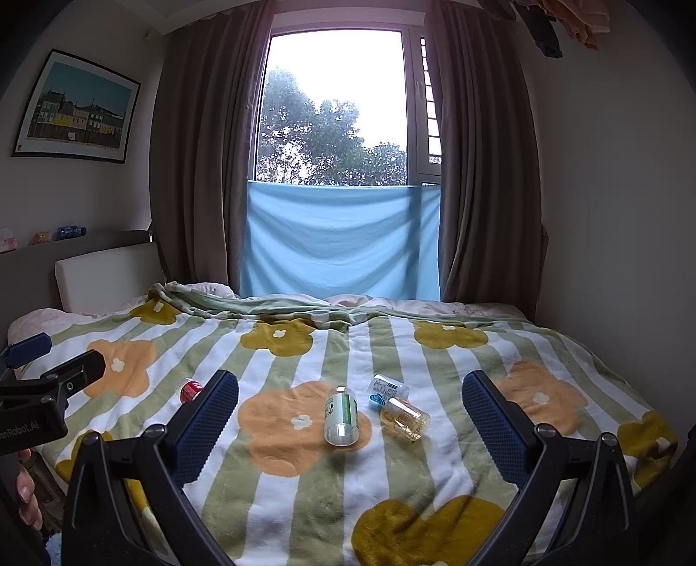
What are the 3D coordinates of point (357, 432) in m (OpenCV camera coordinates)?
(0.016, 0.240, 0.427)

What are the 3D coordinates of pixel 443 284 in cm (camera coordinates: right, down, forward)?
(50.3, -6.3, 135.5)

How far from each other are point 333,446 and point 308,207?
3.866 ft

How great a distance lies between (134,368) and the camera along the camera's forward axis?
21.39 inches

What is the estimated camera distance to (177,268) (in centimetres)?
120.3

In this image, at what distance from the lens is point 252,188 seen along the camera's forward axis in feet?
4.23

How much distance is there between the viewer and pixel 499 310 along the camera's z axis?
1.13 metres

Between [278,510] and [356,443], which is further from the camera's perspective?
[356,443]

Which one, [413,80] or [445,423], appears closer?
[445,423]

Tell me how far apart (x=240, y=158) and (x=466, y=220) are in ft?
3.83

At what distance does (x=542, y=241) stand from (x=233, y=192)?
1.63 metres

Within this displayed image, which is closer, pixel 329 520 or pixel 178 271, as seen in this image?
pixel 329 520

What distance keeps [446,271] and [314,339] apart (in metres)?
0.83

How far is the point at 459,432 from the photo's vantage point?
45.0cm

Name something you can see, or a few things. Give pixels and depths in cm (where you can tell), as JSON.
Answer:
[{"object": "clear amber glass", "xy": [405, 418]}, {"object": "wall", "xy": [609, 217]}, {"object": "blue cloth", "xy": [343, 240], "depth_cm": 138.2}]

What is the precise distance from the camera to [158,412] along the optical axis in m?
0.44

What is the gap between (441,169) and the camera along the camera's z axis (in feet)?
3.91

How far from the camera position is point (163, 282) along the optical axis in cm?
115.4
